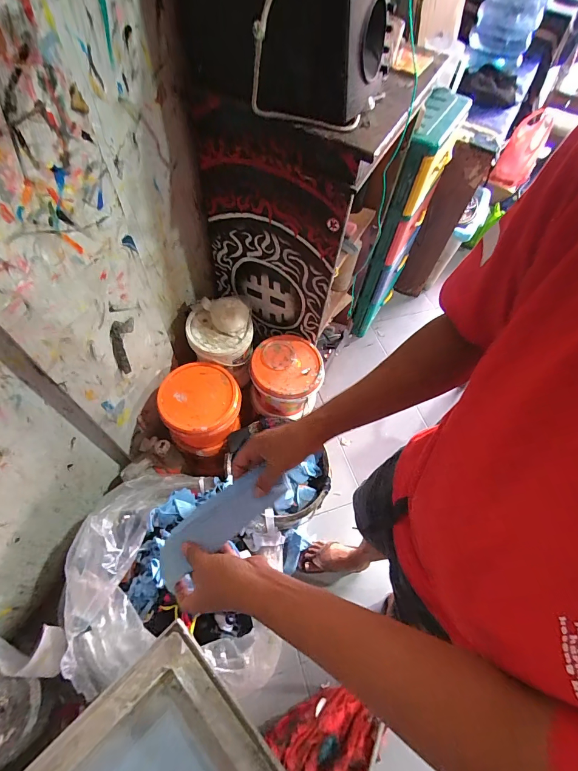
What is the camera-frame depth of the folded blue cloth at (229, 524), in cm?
45.2
